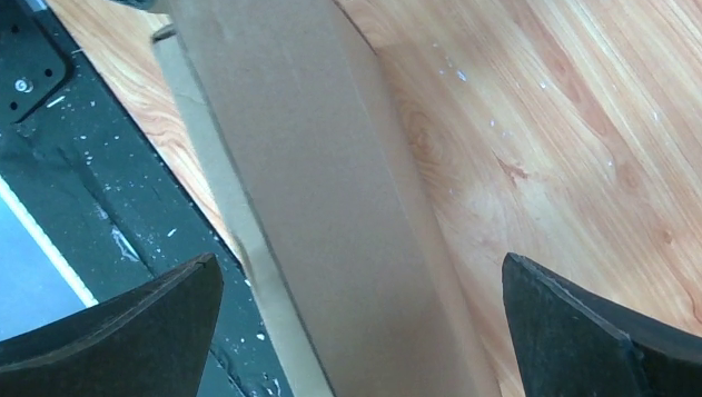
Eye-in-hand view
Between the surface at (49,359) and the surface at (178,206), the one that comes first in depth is the surface at (49,359).
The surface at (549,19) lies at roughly 307 mm from the camera.
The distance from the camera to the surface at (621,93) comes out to 307 mm.
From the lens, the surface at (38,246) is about 389 mm away.
